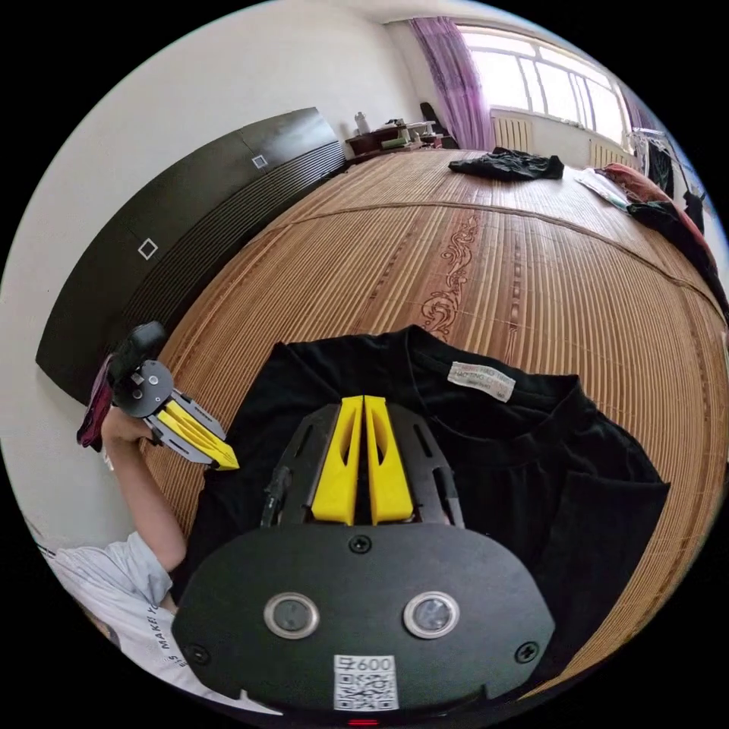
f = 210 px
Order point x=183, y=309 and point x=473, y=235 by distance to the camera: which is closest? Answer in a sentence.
Looking at point x=183, y=309 and point x=473, y=235, what sits nearer the lens is point x=473, y=235.
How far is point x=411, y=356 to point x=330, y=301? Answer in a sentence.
Point x=411, y=356 and point x=330, y=301 are 254 mm apart.
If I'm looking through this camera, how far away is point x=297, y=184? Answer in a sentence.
The camera is separated from point x=297, y=184 by 1325 mm.
